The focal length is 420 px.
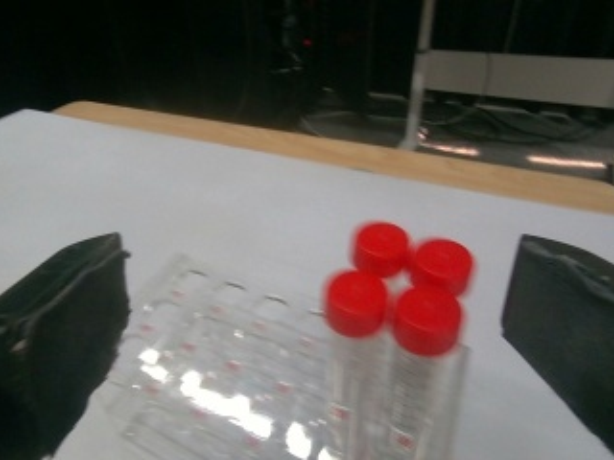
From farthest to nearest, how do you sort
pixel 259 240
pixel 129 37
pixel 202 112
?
1. pixel 202 112
2. pixel 129 37
3. pixel 259 240

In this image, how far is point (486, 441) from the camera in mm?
225

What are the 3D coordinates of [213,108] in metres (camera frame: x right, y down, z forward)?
(-0.377, -0.491, 1.650)

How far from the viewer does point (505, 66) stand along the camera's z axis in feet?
4.988

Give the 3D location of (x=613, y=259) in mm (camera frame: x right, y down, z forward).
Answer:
(228, 22, 331)

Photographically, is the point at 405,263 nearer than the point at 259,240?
Yes

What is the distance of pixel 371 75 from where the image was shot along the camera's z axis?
1665mm

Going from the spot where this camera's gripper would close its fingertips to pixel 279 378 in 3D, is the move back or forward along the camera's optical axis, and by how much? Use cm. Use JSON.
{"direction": "forward", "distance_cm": 6.1}

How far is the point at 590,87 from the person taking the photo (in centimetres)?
145.5

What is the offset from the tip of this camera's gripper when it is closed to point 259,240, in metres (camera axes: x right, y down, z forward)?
(-0.040, 0.001, 0.244)

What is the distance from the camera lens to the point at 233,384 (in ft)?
0.559

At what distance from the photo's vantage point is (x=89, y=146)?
51.3 cm

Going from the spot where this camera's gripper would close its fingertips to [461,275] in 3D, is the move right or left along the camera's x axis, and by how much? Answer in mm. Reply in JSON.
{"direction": "right", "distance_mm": 51}

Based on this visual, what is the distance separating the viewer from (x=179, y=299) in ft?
0.677

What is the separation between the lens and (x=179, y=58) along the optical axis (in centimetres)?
153.2

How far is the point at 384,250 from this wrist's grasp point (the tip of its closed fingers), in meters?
0.045

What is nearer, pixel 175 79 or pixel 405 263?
pixel 405 263

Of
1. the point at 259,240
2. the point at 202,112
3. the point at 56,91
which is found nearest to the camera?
the point at 259,240

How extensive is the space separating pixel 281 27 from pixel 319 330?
6.548ft

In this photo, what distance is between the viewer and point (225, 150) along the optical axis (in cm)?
49.1

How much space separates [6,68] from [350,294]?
140.1cm

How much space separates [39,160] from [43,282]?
517mm

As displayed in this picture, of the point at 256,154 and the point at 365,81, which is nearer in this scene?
the point at 256,154

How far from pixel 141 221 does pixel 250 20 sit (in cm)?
128.8

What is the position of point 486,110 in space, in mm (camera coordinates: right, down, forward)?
(842, -568, 2044)

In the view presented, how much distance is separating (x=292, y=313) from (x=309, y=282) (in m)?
0.114

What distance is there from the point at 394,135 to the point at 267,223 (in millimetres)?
1641
